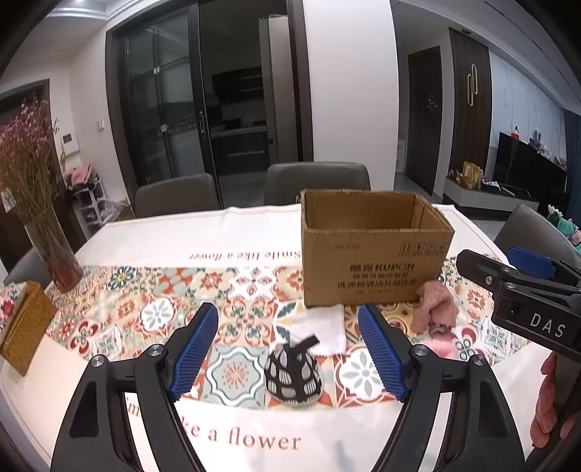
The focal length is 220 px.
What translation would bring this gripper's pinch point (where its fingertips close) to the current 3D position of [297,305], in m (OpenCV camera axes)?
(0.017, 0.067, 0.247)

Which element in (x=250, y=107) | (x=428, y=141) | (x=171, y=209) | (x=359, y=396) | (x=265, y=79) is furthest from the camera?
(x=250, y=107)

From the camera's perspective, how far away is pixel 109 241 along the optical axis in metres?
0.629

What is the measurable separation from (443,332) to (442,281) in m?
0.141

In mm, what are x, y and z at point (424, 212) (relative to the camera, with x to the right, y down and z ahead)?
(254, -63, 358)

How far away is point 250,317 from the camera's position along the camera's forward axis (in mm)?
363

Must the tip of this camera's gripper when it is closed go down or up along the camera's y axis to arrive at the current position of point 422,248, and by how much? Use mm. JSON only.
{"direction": "up", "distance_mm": 33}

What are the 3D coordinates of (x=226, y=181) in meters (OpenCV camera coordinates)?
(-0.936, -0.994, 3.221)

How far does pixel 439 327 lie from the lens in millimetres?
283

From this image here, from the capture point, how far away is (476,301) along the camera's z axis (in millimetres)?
323

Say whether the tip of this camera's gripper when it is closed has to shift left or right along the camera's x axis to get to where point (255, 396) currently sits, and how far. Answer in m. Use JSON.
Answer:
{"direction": "left", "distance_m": 0.043}

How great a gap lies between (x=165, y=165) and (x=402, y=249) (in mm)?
1843

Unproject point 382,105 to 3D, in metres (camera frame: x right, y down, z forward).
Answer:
(0.615, -0.922, 1.148)

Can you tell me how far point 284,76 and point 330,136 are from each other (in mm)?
547

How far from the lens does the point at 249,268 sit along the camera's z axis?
1.537 feet

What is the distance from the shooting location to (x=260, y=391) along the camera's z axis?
254 millimetres

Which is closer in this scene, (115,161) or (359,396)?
(359,396)

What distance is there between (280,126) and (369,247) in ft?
4.851

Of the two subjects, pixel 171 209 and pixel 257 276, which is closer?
pixel 257 276

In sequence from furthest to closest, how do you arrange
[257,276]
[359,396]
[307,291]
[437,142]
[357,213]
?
1. [437,142]
2. [257,276]
3. [357,213]
4. [307,291]
5. [359,396]

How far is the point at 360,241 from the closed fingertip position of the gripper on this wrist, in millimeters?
185

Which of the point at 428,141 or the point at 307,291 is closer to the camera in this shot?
the point at 307,291

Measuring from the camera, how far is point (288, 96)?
4.198ft

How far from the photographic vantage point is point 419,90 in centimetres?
225.6

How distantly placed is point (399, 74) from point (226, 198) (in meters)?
3.421

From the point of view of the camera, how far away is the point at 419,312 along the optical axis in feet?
0.948

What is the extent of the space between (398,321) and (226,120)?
3.819 metres
